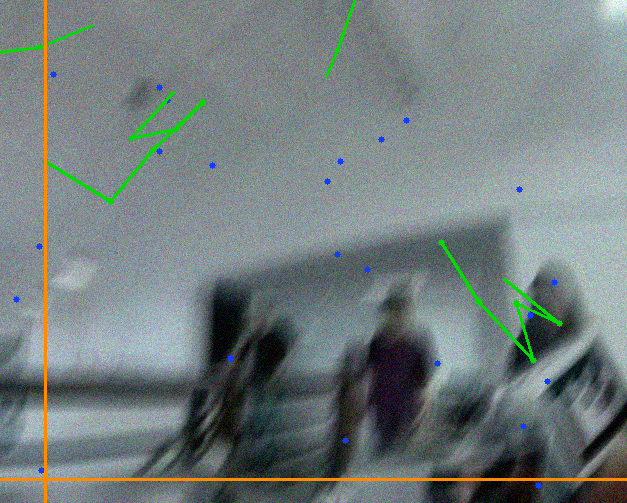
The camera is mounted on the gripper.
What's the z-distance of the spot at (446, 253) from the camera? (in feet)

10.2

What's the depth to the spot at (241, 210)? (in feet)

11.5

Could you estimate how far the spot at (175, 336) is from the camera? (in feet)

12.8

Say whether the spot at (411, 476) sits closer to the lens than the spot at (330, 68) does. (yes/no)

yes

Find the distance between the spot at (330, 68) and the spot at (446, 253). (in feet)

6.6

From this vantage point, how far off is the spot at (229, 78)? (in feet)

8.5

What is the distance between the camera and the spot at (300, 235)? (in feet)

9.9

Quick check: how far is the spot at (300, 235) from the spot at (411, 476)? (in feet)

9.5

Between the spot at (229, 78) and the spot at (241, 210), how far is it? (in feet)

4.6

